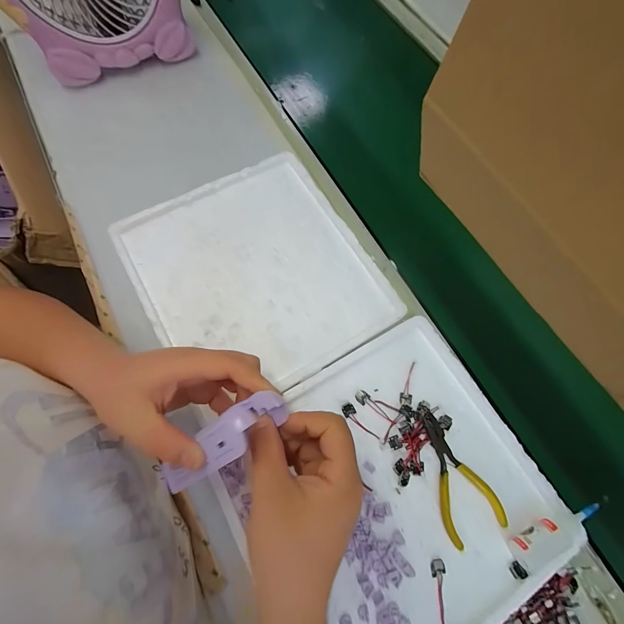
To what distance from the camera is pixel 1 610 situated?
0.152 metres

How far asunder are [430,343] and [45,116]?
61.3 centimetres

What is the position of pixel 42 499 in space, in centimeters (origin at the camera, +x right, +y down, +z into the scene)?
(-16.0, 11.2, 18.5)

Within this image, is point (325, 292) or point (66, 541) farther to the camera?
point (325, 292)

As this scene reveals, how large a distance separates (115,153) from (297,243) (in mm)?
315

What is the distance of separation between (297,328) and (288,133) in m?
0.317

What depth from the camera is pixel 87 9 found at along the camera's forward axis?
436mm

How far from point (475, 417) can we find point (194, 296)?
329 mm

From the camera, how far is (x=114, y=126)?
0.465m

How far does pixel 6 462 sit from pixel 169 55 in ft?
1.916

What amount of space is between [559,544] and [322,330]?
0.281 metres

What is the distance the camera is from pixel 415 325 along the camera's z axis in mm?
348

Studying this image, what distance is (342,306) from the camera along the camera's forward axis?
359 mm

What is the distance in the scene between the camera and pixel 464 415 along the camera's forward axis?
0.319 m

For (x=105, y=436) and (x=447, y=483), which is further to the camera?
(x=447, y=483)

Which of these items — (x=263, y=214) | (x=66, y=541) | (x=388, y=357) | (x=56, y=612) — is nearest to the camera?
(x=56, y=612)

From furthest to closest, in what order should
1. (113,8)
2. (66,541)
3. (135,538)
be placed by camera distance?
1. (113,8)
2. (135,538)
3. (66,541)

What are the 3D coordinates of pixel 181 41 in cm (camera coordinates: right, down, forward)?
(-20.2, -41.8, 48.2)

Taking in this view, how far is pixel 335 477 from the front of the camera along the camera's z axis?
0.607ft

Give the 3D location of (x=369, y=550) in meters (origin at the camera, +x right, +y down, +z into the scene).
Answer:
(0.050, 0.208, 0.272)

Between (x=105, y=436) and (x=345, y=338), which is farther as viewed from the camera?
(x=345, y=338)

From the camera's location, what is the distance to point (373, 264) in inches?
14.67

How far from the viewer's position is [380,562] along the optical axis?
0.273m
